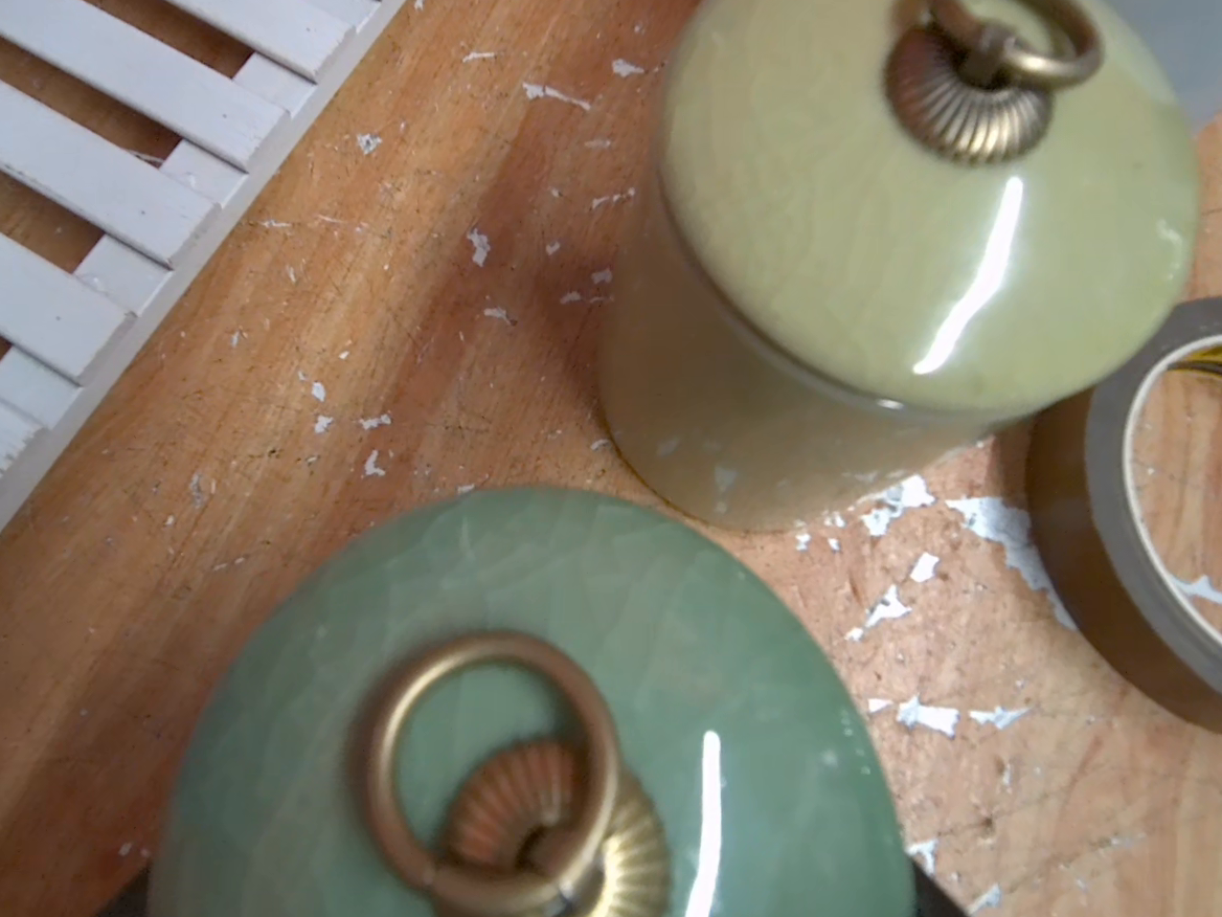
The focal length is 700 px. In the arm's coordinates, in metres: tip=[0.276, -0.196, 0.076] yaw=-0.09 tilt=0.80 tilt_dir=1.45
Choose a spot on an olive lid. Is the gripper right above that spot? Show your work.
Olive lid: pixel (957, 286)
Going straight down, the gripper lands at: (527, 858)
Error right in the picture ≈ 0.055 m
Error up in the picture ≈ 0.066 m
Picture right, in the arm's axes = (cos(yaw), sin(yaw)) = (cos(-0.09), sin(-0.09)) = (0.996, -0.090)
Picture up, in the arm's axes = (-sin(yaw), cos(yaw)) = (0.090, 0.996)
Move = error right · picture right + error up · picture up = 0.055 · (0.996, -0.090) + 0.066 · (0.090, 0.996) = (0.061, 0.061) m
New position = tip + move = (0.276, -0.196) + (0.061, 0.061) = (0.337, -0.135) m
Distance to move = √(0.061² + 0.061²) = 0.086 m
Lined up (within 0.02 m)? 0.086 ≥ 0.02, so no
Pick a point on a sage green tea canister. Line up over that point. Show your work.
Sage green tea canister: pixel (636, 849)
Going straight down, the gripper lands at: (527, 858)
Error right in the picture ≈ 0.007 m
Error up in the picture ≈ 0.007 m
Picture right, in the arm's axes = (cos(yaw), sin(yaw)) = (cos(-0.09), sin(-0.09)) = (0.996, -0.090)
Picture up, in the arm's axes = (-sin(yaw), cos(yaw)) = (0.090, 0.996)
Move = error right · picture right + error up · picture up = 0.007 · (0.996, -0.090) + 0.007 · (0.090, 0.996) = (0.008, 0.006) m
New position = tip + move = (0.276, -0.196) + (0.008, 0.006) = (0.284, -0.190) m
Distance to move = √(0.008² + 0.006²) = 0.010 m
Lined up already (within 0.02 m)? 0.010 < 0.02, so yes
